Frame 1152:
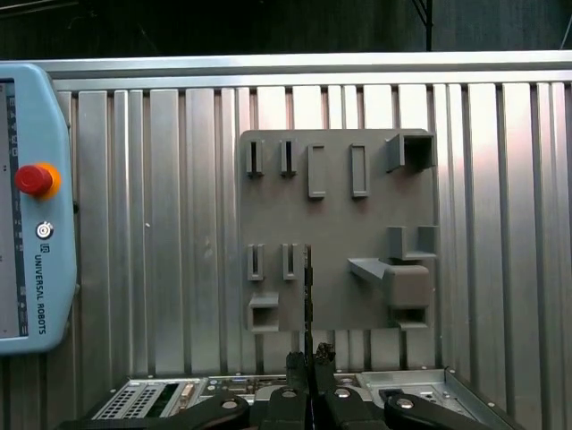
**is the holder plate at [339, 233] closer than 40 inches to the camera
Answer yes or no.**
Yes

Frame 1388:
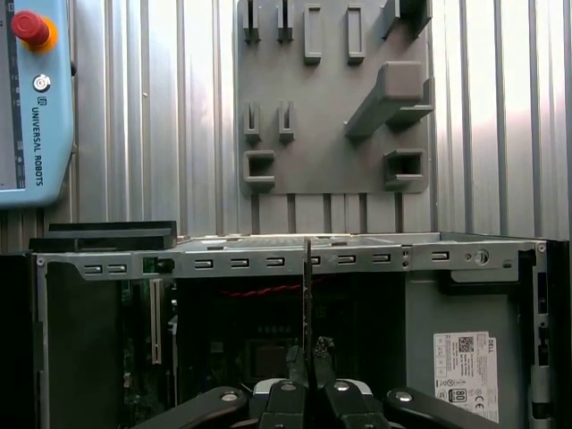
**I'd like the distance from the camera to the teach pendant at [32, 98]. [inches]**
About 13.9 inches

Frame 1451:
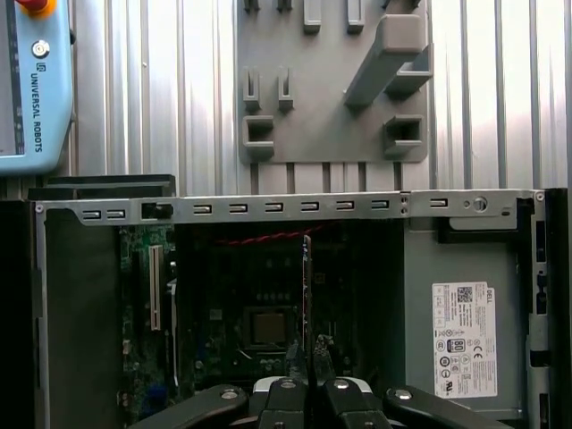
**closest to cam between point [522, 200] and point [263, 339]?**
Point [522, 200]

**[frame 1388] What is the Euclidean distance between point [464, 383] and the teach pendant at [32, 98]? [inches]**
About 17.9 inches

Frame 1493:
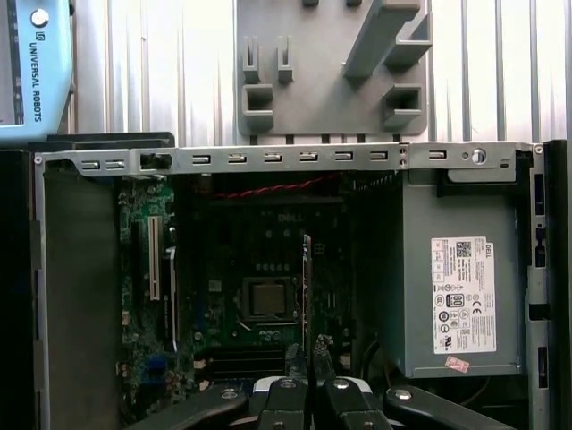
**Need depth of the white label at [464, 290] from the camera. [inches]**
About 9.3 inches

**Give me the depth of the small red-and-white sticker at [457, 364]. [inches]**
About 9.3 inches

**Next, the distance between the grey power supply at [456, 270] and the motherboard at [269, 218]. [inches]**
About 7.6 inches

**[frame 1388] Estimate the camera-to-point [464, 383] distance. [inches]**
About 9.3 inches

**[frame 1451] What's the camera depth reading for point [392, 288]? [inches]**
About 10.2 inches

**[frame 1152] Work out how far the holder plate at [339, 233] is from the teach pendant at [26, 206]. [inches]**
About 12.6 inches

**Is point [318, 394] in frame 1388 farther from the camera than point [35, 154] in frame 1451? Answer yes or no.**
No

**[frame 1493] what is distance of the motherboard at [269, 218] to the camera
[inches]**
About 14.7 inches

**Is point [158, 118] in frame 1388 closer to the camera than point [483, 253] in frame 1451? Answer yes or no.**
No

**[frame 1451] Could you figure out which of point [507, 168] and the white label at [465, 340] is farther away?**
Point [507, 168]

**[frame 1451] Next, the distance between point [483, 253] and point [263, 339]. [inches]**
About 9.0 inches

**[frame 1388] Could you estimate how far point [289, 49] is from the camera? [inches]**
About 15.1 inches

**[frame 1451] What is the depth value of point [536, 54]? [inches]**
About 15.6 inches

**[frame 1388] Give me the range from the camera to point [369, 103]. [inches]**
About 11.2 inches

